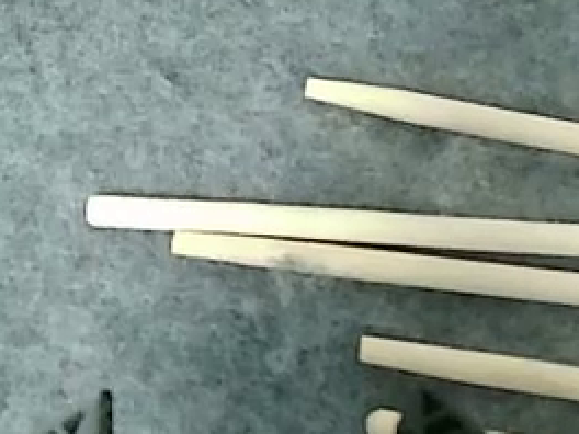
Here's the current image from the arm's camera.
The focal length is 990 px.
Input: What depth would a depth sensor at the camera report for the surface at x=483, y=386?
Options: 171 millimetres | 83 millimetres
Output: 171 millimetres
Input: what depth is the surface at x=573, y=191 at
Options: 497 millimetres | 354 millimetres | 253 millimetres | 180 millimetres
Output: 180 millimetres
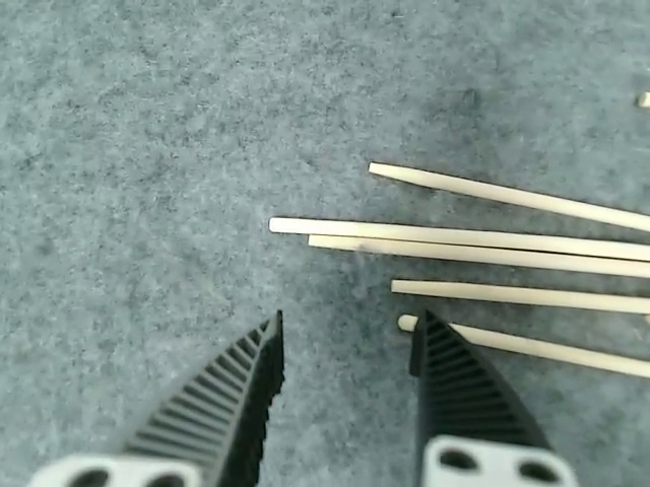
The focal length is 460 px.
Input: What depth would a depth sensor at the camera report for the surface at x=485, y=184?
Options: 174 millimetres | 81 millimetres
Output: 174 millimetres
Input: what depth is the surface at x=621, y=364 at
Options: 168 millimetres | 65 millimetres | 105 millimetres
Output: 168 millimetres
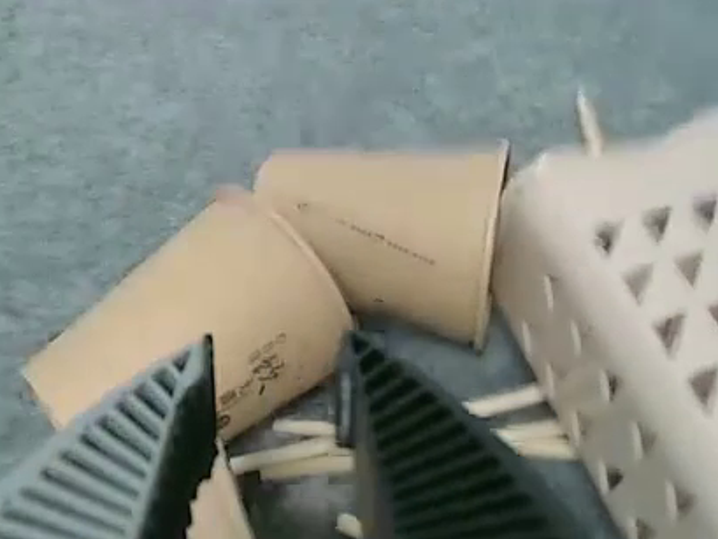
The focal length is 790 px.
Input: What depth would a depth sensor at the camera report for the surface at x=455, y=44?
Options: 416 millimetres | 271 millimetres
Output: 416 millimetres
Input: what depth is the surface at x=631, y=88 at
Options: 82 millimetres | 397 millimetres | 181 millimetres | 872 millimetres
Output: 397 millimetres
